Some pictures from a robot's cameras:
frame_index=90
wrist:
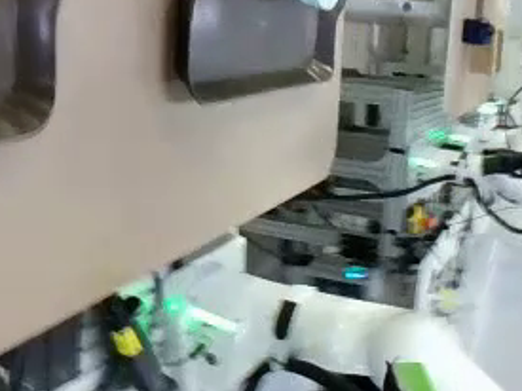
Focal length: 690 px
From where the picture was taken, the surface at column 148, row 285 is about 92 centimeters away.
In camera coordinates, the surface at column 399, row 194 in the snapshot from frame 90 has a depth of 242 centimeters.
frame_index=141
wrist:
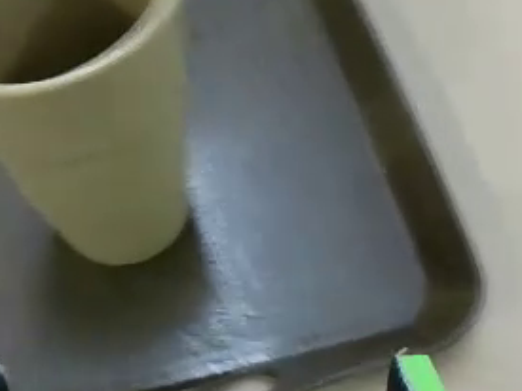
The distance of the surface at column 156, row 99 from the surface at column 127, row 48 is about 3 centimeters.
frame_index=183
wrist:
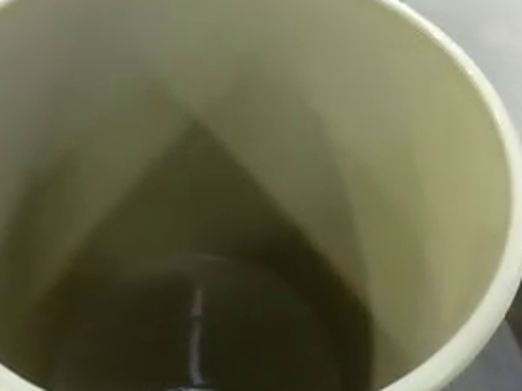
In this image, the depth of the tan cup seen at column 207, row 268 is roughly 17 centimeters.
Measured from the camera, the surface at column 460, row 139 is 10 centimeters away.
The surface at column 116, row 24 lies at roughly 12 centimeters from the camera.
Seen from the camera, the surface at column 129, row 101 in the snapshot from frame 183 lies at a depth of 13 centimeters.
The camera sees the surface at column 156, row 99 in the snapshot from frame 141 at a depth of 21 centimeters.
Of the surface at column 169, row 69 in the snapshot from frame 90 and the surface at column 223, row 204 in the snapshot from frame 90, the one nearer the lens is the surface at column 169, row 69 in the snapshot from frame 90.
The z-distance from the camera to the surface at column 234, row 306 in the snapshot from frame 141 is 31 centimeters.
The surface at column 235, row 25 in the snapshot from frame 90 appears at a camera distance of 73 centimeters.
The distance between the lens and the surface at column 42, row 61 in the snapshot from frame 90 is 45 centimeters.
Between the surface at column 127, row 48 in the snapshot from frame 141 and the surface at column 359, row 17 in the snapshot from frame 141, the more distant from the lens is the surface at column 359, row 17 in the snapshot from frame 141.
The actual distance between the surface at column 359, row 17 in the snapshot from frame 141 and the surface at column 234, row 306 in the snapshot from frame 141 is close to 17 centimeters.
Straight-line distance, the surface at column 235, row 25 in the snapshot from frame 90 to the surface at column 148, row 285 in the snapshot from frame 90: 38 centimeters.
